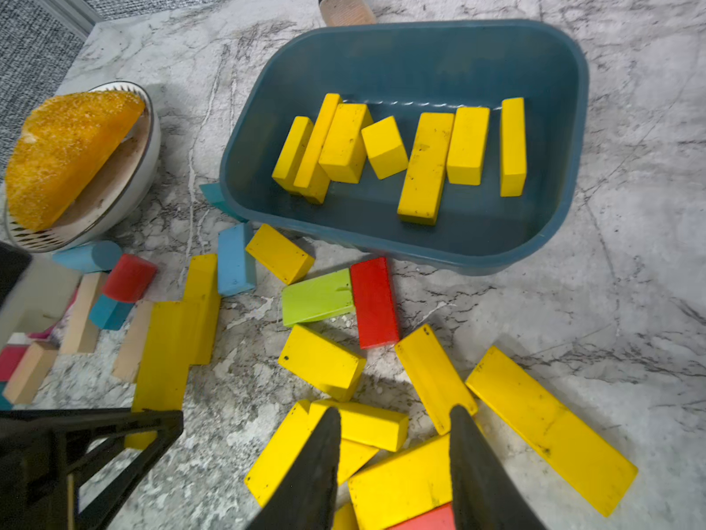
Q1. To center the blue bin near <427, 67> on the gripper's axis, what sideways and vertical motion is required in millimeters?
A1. right 25, up 109

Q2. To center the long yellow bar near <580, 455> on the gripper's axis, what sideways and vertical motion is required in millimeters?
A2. right 103, down 79

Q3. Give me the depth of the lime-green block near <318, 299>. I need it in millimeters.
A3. 233

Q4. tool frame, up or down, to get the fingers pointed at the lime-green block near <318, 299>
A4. down

